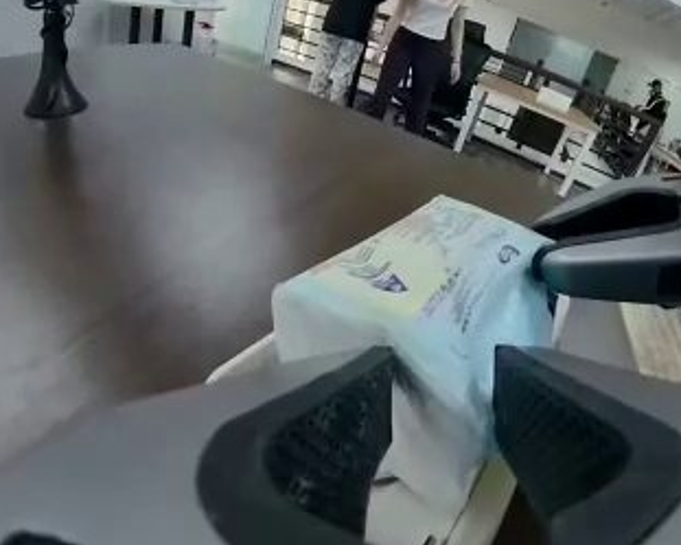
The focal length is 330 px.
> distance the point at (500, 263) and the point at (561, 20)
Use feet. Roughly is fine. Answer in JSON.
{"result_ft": 17}
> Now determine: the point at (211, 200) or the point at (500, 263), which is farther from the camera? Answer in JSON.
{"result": "point at (211, 200)"}
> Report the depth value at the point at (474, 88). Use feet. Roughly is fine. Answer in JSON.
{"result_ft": 7}
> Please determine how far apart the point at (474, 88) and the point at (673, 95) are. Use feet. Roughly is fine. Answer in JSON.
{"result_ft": 13}
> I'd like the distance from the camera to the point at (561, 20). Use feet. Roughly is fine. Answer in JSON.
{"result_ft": 10}
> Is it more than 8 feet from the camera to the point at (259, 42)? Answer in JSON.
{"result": true}
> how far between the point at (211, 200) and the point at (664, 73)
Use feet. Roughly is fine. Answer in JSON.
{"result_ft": 19}
